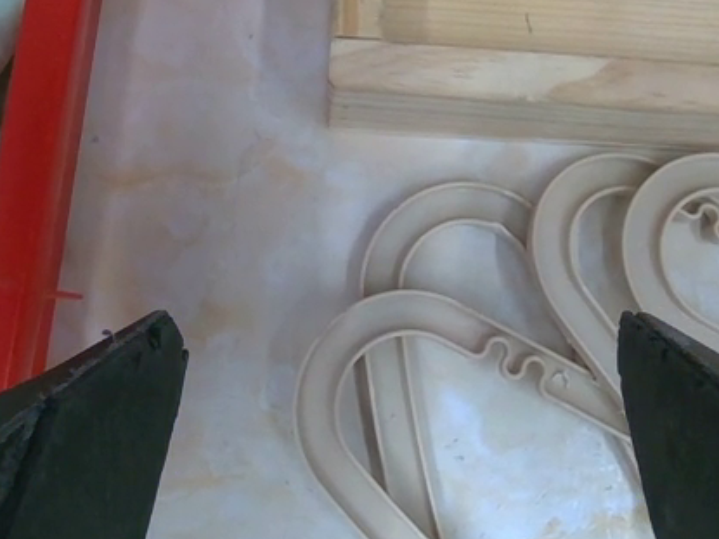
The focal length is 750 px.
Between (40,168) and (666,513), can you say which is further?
(40,168)

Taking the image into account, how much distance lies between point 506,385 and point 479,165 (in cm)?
8.2

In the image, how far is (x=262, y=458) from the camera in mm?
267

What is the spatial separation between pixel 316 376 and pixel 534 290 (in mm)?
86

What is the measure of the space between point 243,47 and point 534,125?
0.361 feet

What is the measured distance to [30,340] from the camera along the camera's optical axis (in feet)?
0.647

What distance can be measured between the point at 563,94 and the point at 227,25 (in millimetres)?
127

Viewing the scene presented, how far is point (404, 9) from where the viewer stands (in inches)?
10.86

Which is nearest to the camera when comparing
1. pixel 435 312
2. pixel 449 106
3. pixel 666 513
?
pixel 666 513

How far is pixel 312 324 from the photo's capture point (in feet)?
0.889

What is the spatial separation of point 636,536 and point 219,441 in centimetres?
15.4

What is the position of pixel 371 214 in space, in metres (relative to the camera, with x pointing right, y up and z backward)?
(0.005, 0.020, -0.274)

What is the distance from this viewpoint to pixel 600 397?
0.269m

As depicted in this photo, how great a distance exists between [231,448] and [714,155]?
0.205 m

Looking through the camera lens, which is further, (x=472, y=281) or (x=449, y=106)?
(x=472, y=281)

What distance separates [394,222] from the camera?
0.274 meters

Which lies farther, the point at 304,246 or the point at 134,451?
the point at 304,246

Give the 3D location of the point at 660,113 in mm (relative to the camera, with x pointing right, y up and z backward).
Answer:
(97, 50, -234)

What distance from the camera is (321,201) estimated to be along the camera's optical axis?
27.3 cm

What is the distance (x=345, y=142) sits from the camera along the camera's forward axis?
275 mm

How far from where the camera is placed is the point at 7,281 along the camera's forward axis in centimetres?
19.0

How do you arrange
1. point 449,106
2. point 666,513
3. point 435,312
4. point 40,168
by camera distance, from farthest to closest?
point 435,312, point 449,106, point 40,168, point 666,513

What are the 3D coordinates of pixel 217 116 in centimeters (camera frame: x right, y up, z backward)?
(-5.1, 5.6, -27.3)
